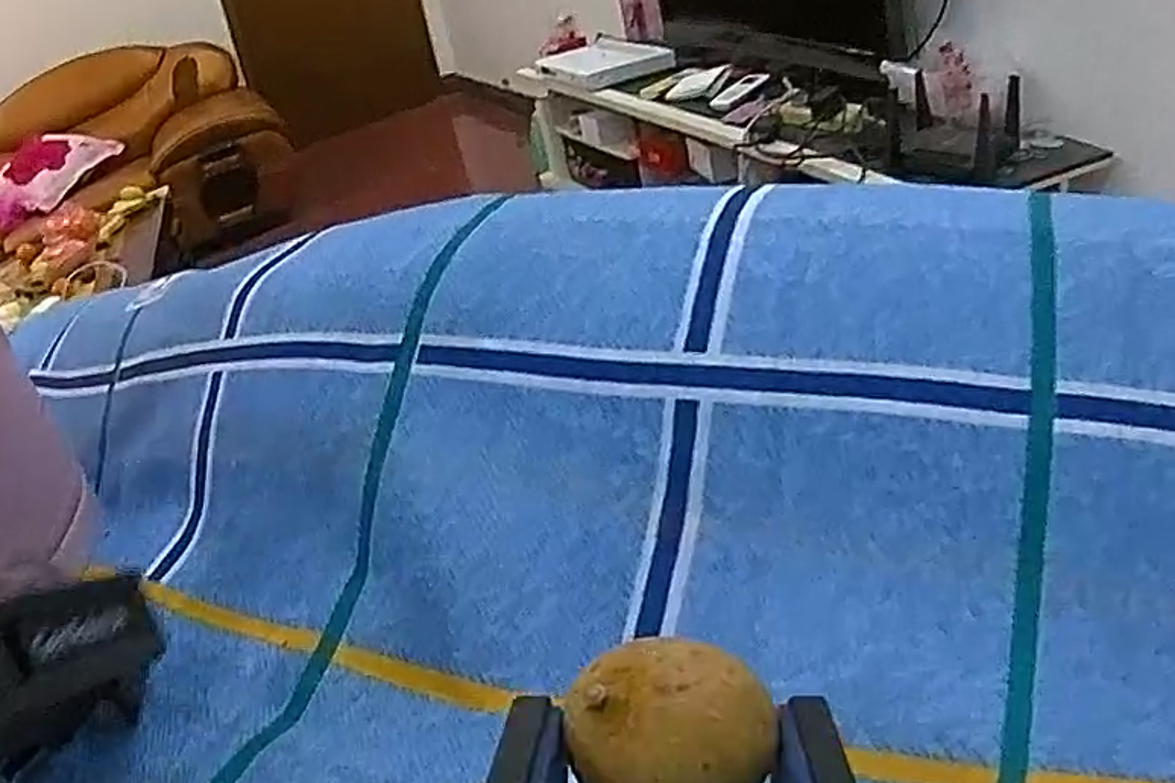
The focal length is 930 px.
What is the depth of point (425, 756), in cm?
18.7
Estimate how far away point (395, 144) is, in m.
3.642
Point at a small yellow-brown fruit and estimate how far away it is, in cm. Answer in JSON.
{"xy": [670, 730], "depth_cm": 10.7}
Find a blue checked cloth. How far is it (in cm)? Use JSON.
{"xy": [746, 422], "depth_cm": 20.6}
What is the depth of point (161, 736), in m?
0.199
